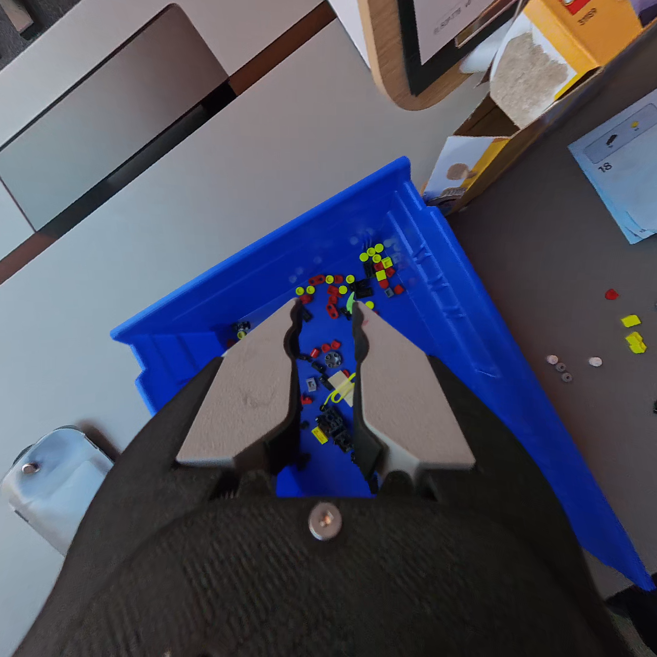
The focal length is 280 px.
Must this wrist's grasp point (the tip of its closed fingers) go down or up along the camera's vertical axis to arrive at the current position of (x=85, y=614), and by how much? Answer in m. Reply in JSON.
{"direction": "down", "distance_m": 0.056}

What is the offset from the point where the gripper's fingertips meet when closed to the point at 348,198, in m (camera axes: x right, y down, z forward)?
(0.012, -0.062, 0.012)

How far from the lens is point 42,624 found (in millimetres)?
42

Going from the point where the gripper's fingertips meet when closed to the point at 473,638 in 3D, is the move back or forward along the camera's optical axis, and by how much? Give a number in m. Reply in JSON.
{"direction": "back", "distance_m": 0.114}

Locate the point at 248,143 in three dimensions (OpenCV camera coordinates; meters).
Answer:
(-0.078, -0.180, 0.268)

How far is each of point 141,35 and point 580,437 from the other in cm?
56.7

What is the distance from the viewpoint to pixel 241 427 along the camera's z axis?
7.0cm

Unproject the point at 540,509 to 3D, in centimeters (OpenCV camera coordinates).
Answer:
(4.2, 3.6, 5.5)

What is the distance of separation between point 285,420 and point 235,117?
0.311m

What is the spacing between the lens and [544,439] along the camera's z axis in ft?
0.542

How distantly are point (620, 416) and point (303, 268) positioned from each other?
310 mm

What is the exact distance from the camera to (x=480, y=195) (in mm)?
251

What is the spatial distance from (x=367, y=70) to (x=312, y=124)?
7.0 centimetres

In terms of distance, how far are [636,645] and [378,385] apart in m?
0.595

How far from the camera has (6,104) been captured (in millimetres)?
286

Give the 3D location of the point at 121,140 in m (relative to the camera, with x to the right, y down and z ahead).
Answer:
(-0.208, -0.190, 0.278)

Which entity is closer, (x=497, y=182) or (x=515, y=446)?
(x=515, y=446)

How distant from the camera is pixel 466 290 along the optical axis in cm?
16.5

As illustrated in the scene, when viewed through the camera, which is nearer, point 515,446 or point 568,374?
point 515,446

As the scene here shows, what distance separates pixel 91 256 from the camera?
0.283 meters

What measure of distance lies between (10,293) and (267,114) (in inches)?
12.81

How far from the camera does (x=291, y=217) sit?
0.267 m

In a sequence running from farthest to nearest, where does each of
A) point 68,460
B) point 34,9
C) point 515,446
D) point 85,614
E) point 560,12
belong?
point 34,9 → point 68,460 → point 560,12 → point 515,446 → point 85,614

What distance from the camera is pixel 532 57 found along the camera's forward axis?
0.408 feet

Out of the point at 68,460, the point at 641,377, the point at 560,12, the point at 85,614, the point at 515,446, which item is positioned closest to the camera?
the point at 85,614

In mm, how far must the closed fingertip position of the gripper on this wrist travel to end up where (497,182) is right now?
216
